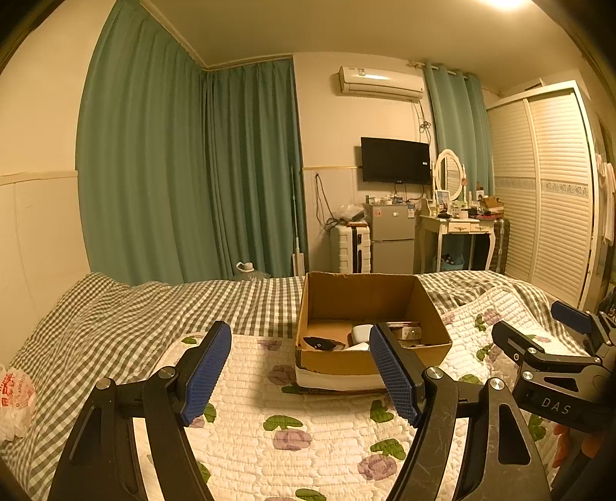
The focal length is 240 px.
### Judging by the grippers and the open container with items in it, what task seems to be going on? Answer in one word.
Packing

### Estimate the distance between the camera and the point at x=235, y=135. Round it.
Approximately 6 feet

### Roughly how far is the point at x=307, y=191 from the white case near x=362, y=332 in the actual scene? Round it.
Approximately 6 feet

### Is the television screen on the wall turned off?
Yes, it is dark.

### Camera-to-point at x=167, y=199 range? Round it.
Approximately 4 feet

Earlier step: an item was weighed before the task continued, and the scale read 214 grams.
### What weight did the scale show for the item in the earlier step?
The scale showed 214 grams.

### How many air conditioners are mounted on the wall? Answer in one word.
One

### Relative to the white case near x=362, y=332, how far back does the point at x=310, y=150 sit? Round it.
Approximately 5 feet

